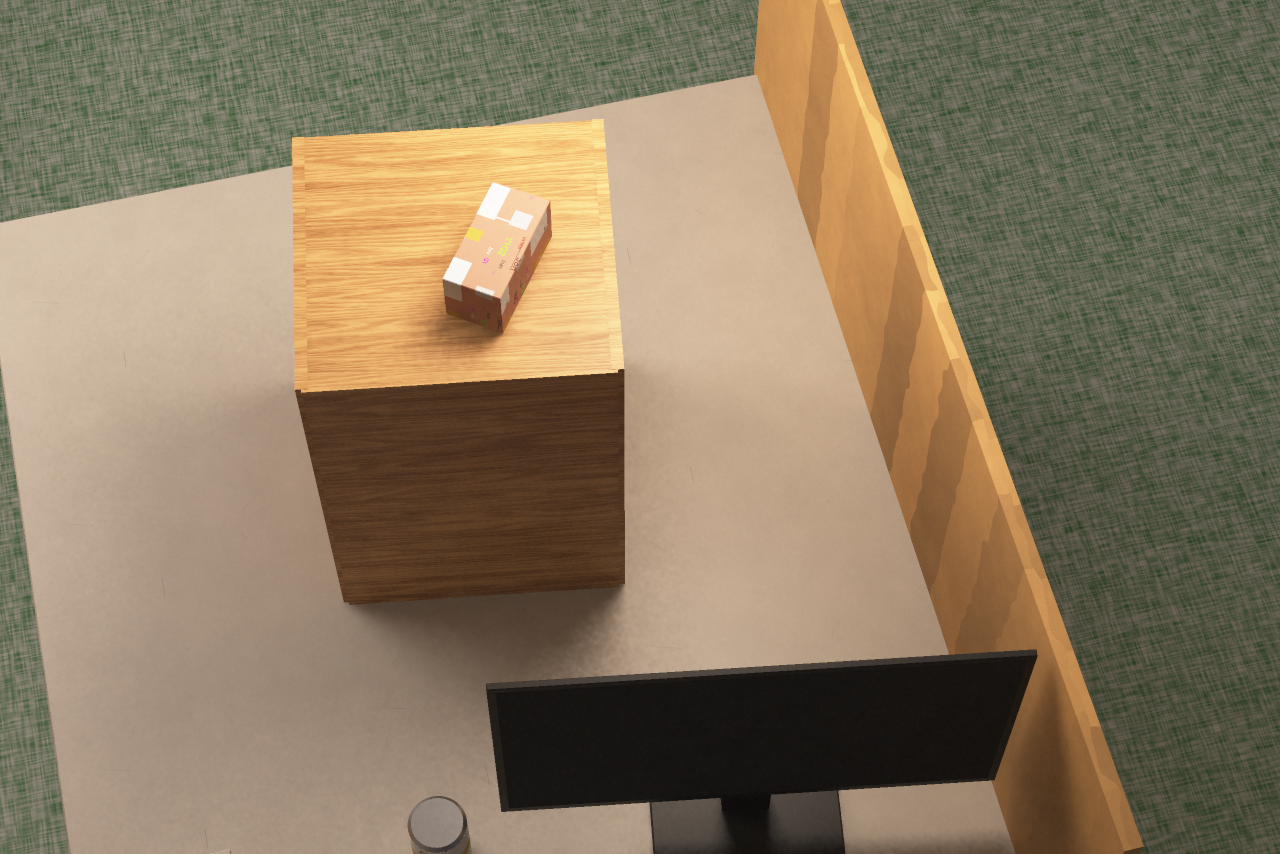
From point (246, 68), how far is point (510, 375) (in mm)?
2083

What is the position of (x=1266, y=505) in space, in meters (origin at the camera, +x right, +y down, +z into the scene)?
(1.020, 0.128, 4.106)

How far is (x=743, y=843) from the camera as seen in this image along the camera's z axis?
2.898 m

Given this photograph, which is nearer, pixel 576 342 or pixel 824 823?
pixel 576 342

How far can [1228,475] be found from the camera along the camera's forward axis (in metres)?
4.133

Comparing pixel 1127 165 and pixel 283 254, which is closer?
pixel 283 254

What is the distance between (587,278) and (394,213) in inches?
8.82

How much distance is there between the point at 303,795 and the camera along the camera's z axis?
2.934 m

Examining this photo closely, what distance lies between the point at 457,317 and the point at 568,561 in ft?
1.495

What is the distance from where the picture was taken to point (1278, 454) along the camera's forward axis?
163.47 inches

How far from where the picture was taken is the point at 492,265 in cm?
259.9

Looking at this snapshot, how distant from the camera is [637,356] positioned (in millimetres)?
3226

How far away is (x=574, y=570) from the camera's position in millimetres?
3018

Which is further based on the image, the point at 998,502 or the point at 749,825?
the point at 749,825

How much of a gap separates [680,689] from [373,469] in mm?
443

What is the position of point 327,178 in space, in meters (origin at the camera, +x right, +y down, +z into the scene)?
(-0.339, -0.269, 2.734)

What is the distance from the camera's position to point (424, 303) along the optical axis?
104.61 inches
